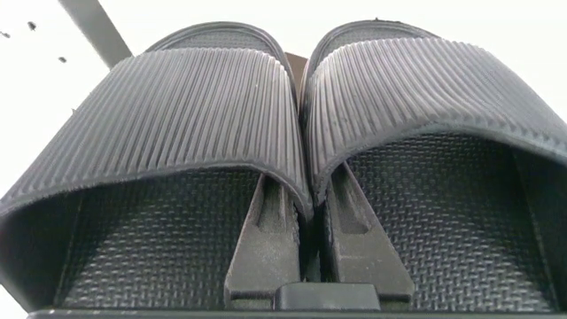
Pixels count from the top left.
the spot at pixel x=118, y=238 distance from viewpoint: 3.8 inches
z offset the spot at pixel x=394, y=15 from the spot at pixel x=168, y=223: 9.0 inches
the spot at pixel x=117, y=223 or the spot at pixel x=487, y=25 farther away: the spot at pixel x=487, y=25
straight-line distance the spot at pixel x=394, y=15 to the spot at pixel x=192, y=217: 13.3 inches
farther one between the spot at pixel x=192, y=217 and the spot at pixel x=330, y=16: the spot at pixel x=330, y=16
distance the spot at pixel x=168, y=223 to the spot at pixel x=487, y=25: 16.1 inches
